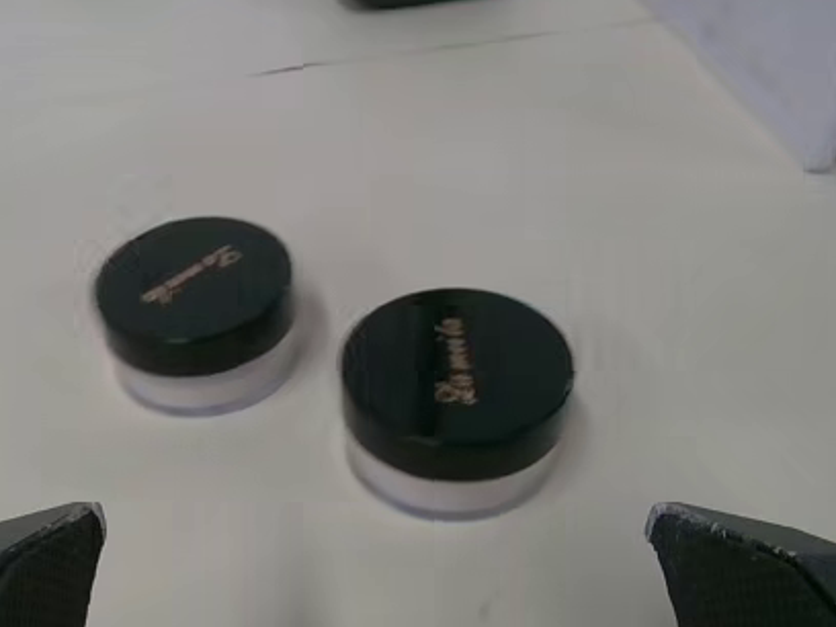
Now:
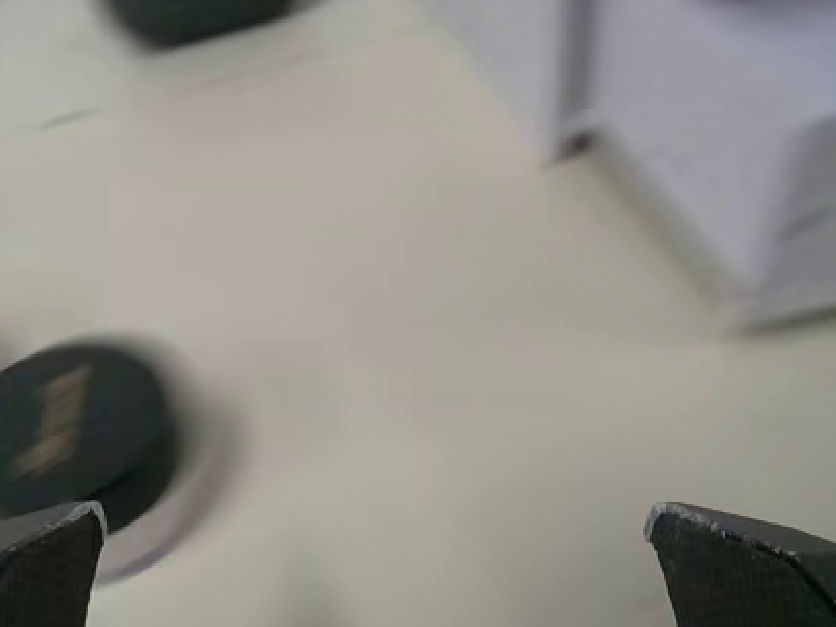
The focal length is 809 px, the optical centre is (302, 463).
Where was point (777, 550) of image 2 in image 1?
on the gripper
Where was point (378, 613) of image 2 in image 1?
hidden
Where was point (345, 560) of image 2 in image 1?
hidden
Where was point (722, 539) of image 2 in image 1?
on the gripper
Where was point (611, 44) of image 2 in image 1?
out of view
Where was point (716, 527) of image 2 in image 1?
on the gripper
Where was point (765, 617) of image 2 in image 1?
on the gripper
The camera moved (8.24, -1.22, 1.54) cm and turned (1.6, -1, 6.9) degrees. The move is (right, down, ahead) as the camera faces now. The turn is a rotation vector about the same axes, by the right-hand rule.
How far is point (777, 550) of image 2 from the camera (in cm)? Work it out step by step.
In image 1: it moves with the camera, so can't triangulate
Estimated depth ~ 7.6 cm
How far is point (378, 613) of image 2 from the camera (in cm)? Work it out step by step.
In image 1: hidden, so can't triangulate
Estimated depth ~ 15.0 cm
